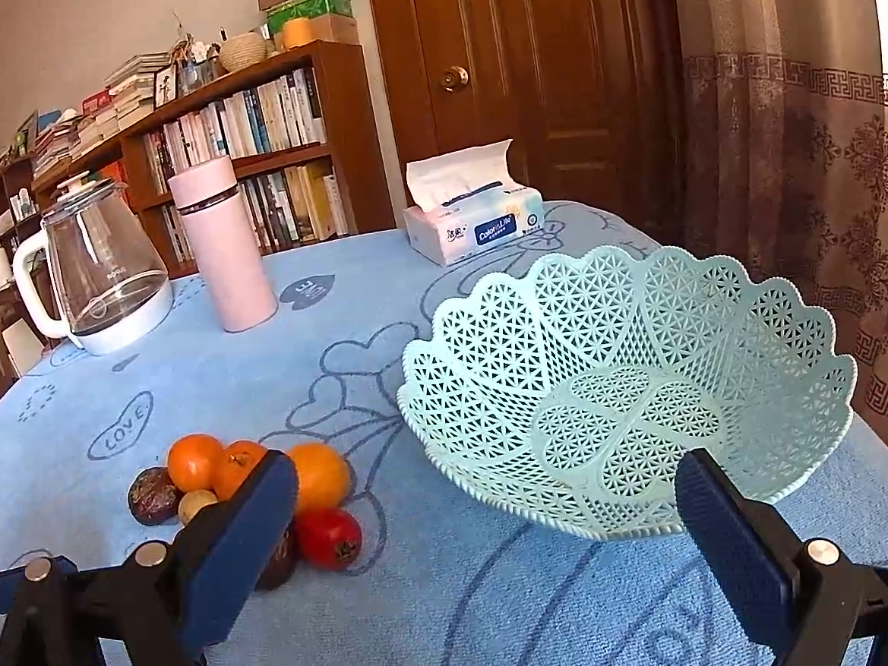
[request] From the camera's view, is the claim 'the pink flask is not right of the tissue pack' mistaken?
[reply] No.
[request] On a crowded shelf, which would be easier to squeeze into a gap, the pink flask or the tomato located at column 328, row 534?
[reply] The tomato.
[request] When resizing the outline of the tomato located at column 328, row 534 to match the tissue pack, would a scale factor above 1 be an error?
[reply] No.
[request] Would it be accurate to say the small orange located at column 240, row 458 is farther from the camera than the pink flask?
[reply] No.
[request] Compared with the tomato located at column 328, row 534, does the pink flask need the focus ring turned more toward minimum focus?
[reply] No.
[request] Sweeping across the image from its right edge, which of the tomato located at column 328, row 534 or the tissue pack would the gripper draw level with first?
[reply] The tissue pack.
